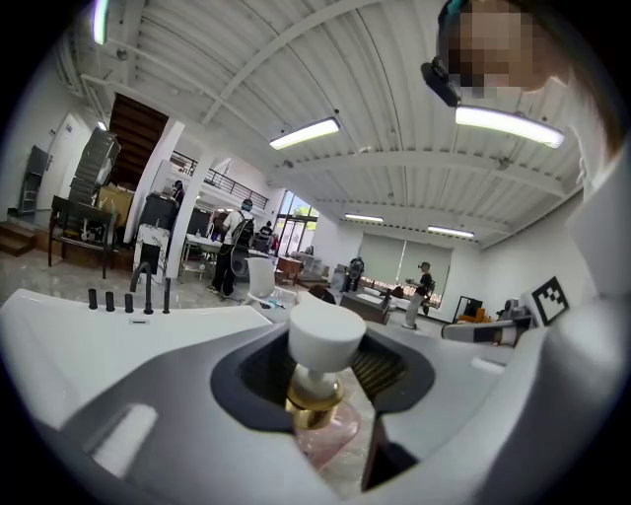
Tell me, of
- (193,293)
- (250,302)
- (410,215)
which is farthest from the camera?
(410,215)

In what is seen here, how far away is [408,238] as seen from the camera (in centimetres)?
466.2

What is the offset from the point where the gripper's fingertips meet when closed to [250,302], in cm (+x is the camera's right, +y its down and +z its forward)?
(-65.0, 43.5, 119.9)

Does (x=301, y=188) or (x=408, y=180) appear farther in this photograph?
(x=301, y=188)

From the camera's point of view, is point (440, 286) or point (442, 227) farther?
point (440, 286)

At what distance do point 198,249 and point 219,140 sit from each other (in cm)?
209.9

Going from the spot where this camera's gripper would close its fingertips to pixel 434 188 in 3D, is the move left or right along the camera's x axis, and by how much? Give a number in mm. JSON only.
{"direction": "right", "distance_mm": 2168}

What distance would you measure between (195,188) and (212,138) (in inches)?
38.58

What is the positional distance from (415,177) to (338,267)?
393.6cm

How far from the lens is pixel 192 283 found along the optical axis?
6.805 ft

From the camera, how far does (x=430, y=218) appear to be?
10.667ft

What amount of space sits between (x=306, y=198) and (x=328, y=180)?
1.22m

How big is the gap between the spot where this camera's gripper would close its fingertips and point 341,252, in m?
5.47

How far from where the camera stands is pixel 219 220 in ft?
9.38

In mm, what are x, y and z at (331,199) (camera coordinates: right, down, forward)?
(406, -1558, 4354)

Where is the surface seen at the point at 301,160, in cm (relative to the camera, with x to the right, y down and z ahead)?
(-34.9, -185.9, 275.7)

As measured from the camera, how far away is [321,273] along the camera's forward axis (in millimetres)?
5639

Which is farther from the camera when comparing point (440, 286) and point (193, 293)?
point (440, 286)

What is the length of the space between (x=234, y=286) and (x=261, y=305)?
185.4 cm

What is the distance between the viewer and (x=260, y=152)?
271.4 centimetres

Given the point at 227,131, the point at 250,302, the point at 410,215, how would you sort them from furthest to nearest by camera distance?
1. the point at 410,215
2. the point at 227,131
3. the point at 250,302

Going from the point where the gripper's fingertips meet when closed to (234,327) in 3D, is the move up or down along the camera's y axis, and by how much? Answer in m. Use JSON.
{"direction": "down", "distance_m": 0.393}

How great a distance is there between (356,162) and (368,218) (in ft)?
7.32

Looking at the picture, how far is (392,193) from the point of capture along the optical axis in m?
3.00

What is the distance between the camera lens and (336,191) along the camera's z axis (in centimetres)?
375.1

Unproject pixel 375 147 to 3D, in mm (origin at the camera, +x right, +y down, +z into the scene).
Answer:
(846, -1550, 1881)

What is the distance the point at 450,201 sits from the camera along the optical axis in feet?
7.82
